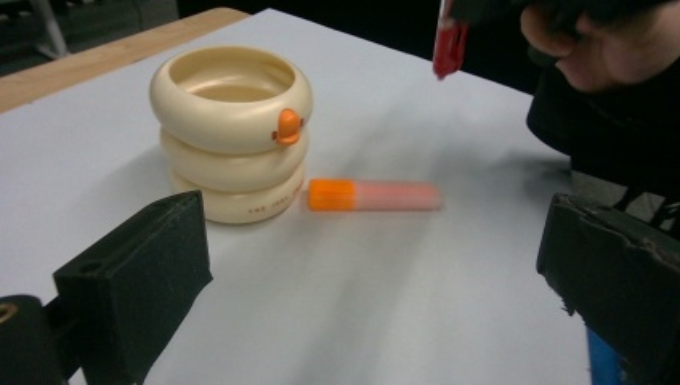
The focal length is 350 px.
Operator: How long would the orange-capped pink highlighter at column 335, row 194 be if I held it up to a ruler (millimetres)? Answer in JSON.
Robot: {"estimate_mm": 114}
Operator: To grasp the orange-capped pink highlighter at column 335, row 194, what opening width is needed (millimetres)? Answer in JSON.
Robot: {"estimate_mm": 23}
Operator: How far away from the viewer does the orange-capped pink highlighter at column 335, row 194 sit (millimetres)? Answer in JSON.
Robot: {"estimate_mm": 278}
